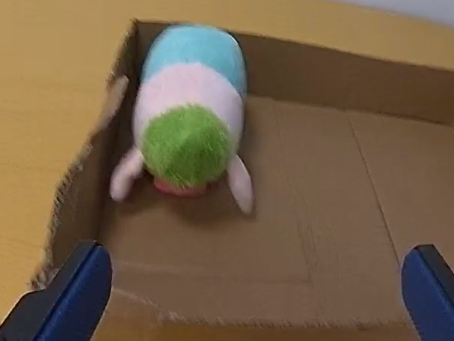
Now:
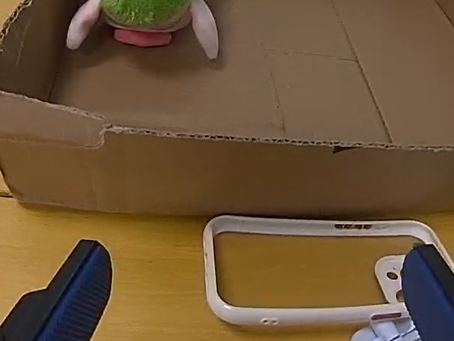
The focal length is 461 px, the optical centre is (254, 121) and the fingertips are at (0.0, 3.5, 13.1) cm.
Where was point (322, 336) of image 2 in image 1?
out of view
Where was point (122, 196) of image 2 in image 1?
out of view
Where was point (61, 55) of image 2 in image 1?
[104, 201]
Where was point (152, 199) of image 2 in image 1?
out of view
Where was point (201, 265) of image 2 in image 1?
out of view
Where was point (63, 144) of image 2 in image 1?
[122, 320]
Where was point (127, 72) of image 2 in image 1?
[166, 221]
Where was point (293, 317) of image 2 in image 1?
out of view
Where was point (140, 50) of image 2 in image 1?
[178, 200]
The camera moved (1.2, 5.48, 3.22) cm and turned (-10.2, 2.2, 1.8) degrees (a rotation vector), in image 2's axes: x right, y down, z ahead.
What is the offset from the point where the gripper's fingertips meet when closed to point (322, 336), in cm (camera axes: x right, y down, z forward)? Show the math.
In image 1: out of view, so can't triangulate
Depth by eye ≈ 22.7 cm
Right of the camera ≈ 3.7 cm
Down from the camera ≈ 11.6 cm
From the fingertips = (right, down, depth) - fingertips = (3.7, 11.6, 22.7) - (0.0, 3.5, 13.1) = (3.7, 8.1, 9.6) cm
Between the fingers? no
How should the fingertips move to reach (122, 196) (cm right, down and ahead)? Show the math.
In image 1: out of view, so can't triangulate
Depth by eye ≈ 23.3 cm
Right of the camera ≈ -7.0 cm
Down from the camera ≈ 4.0 cm
From the fingertips = (right, down, depth) - fingertips = (-7.0, 4.0, 23.3) - (0.0, 3.5, 13.1) = (-7.0, 0.5, 10.2) cm
Between the fingers? no
